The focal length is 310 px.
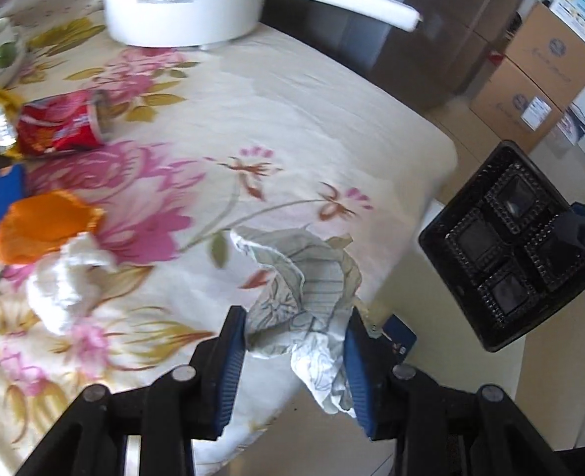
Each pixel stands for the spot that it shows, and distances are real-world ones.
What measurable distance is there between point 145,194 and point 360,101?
0.804 ft

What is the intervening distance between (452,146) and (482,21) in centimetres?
62.1

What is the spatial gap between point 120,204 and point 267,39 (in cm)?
30.4

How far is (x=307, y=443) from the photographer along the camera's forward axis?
39.9cm

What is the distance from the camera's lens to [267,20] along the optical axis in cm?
51.9

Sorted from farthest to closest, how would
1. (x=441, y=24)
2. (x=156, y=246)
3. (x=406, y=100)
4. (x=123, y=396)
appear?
(x=406, y=100) > (x=441, y=24) > (x=156, y=246) > (x=123, y=396)

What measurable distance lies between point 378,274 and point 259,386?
0.359 ft

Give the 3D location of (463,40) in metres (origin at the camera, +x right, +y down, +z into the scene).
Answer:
(0.440, -0.508, 0.571)

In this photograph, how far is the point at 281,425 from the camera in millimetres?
405

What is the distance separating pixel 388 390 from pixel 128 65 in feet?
1.24

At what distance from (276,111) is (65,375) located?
274 mm

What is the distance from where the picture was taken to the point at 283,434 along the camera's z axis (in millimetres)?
399

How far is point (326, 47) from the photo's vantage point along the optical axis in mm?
473

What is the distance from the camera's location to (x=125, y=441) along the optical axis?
6.2cm

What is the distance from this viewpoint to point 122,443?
0.197ft

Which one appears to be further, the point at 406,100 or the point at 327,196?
the point at 406,100

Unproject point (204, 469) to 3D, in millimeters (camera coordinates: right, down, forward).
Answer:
(-51, 134, 134)

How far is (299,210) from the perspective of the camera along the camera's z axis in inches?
8.60

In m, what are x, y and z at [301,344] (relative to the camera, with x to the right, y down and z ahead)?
(0.004, 0.042, 0.116)

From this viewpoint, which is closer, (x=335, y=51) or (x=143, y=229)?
(x=143, y=229)

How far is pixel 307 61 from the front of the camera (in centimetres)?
33.6

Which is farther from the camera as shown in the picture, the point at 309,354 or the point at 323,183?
the point at 323,183

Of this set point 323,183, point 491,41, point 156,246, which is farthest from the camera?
point 491,41
